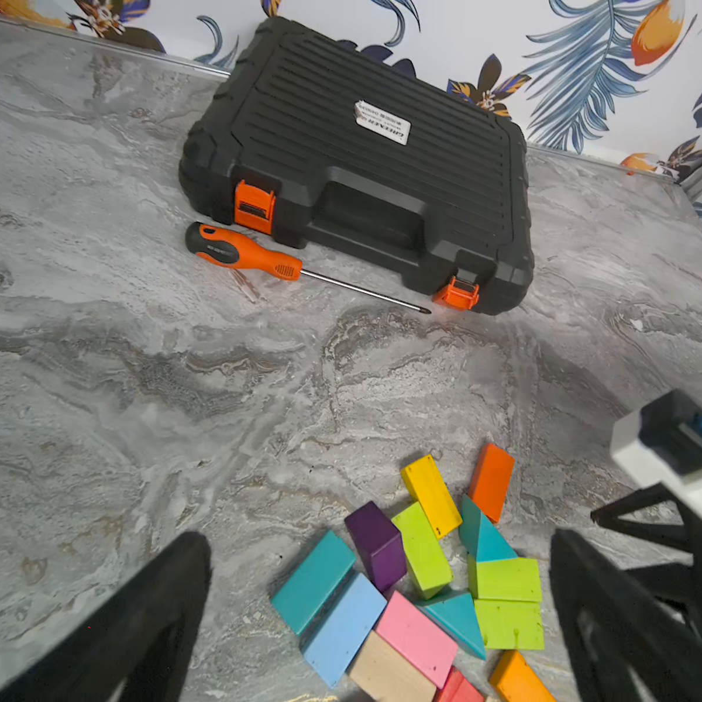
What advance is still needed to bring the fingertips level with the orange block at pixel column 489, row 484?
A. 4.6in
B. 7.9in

B

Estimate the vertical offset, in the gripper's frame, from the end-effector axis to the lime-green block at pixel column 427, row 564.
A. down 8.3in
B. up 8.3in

A

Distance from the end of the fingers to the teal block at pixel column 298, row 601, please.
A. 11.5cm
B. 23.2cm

B

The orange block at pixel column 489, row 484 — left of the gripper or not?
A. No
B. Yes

A

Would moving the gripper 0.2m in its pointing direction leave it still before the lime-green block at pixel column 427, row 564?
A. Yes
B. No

B

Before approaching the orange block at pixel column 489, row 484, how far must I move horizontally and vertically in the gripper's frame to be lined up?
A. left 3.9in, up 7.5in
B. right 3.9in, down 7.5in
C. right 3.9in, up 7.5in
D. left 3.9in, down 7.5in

B

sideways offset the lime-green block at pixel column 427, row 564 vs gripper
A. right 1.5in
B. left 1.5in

A

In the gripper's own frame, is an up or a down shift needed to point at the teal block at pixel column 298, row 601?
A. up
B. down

B

